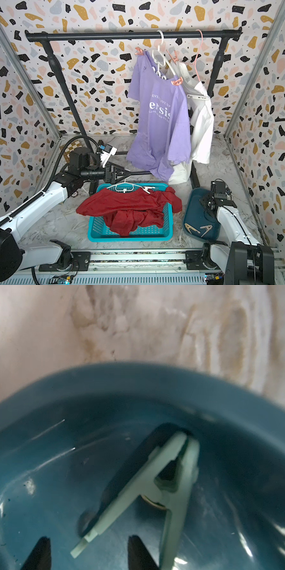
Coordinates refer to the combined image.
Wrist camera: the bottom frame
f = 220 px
### what's the real distance pixel (23, 304) to pixel (53, 312)
Use meters. Tell me briefly.
Roughly 0.020 m.

### What's the range from the camera to the mint clothespin at (130, 493) (meters)? Answer in a sentence.
It's 0.098 m away.

### What is the distance between pixel (86, 489) and the mint clothespin at (130, 493), measured point to point (meters)? Tell me briefly.
Looks like 0.026 m.

